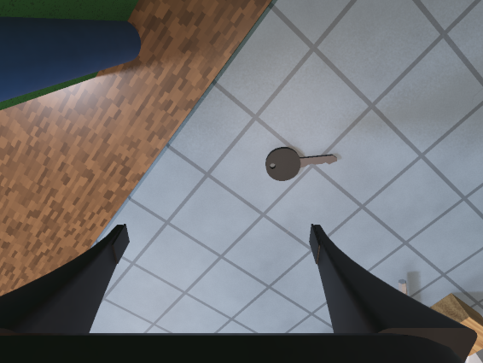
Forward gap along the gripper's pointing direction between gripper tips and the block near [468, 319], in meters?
About 0.065 m
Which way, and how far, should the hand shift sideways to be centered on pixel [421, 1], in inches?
Right by 4.2 in
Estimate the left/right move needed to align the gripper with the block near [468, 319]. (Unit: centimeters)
Right by 19.0 cm
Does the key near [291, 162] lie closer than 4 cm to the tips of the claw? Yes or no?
No
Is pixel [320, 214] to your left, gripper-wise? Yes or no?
No
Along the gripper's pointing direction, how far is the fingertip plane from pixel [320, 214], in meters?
About 0.091 m
